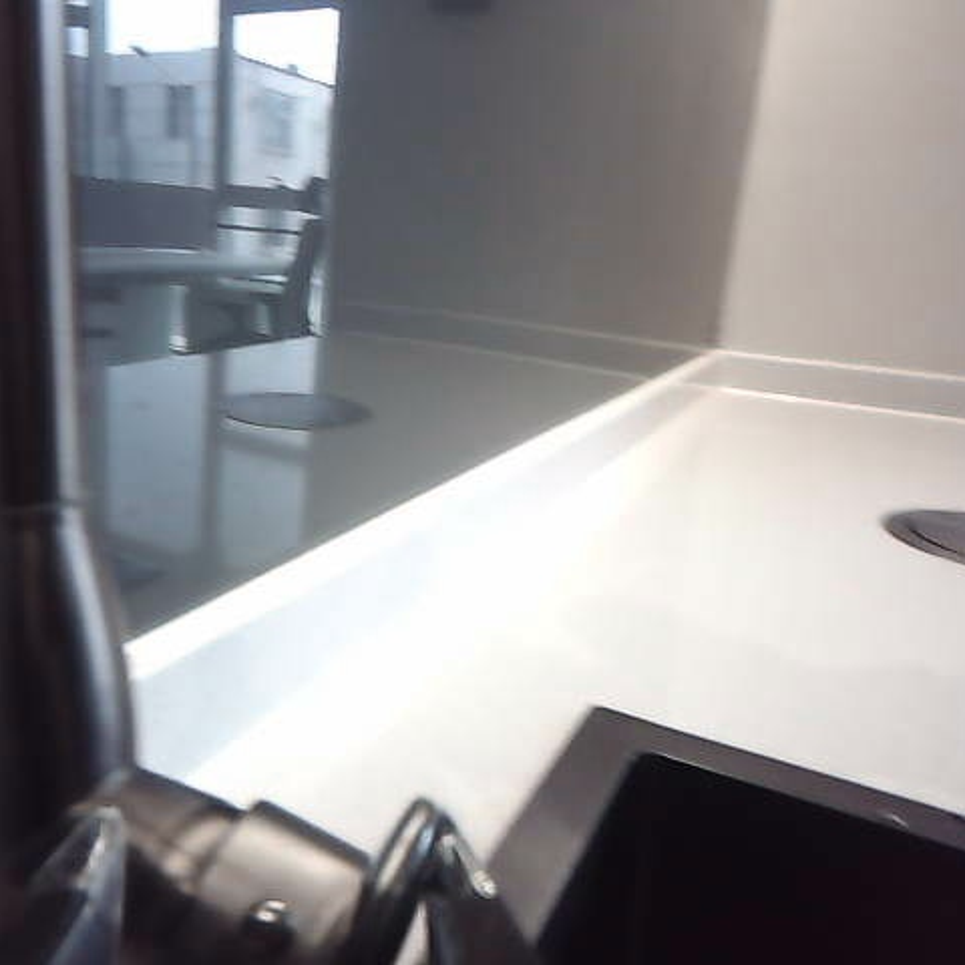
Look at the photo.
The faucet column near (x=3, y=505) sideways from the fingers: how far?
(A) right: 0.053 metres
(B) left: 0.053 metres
(B) left: 0.053 metres
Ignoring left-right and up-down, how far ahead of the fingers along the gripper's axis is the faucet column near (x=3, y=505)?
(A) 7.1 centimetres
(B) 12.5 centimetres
(A) 7.1 centimetres
